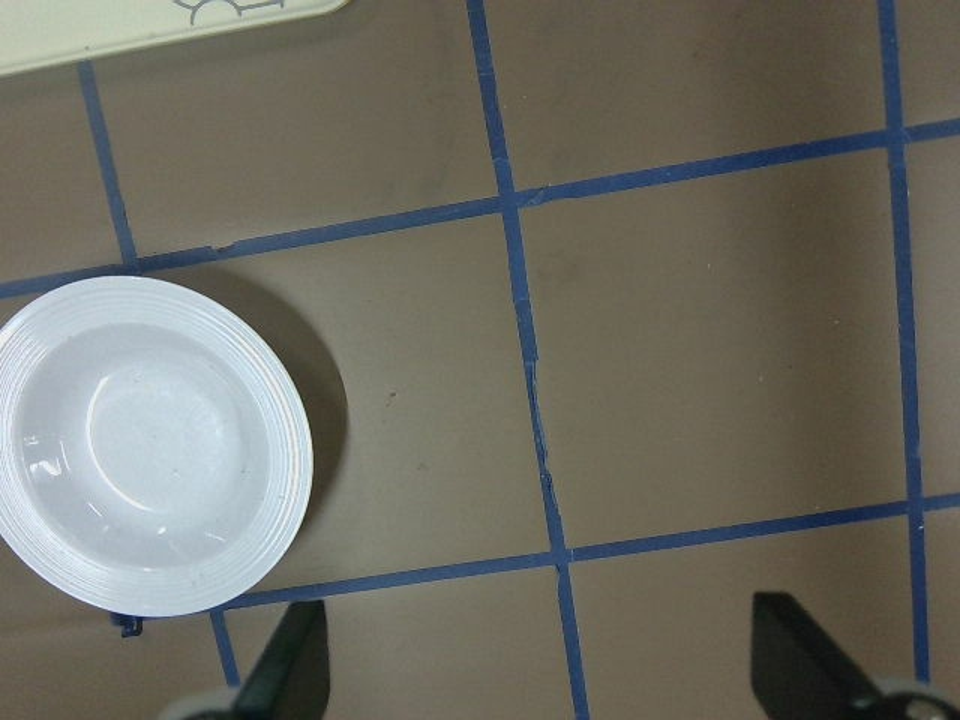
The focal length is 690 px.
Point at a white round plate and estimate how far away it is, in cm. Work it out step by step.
Pixel: (158, 456)
Edge pixels: (156, 281), (156, 615)
Size in the image = 615 - 281 = 334 px
True size: about 22.2 cm
Distance = focal length * true size / size in the image = 690 * 22.2 / 334 = 45.9 cm
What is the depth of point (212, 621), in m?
0.491
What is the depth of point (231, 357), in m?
0.427
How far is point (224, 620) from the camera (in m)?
0.491
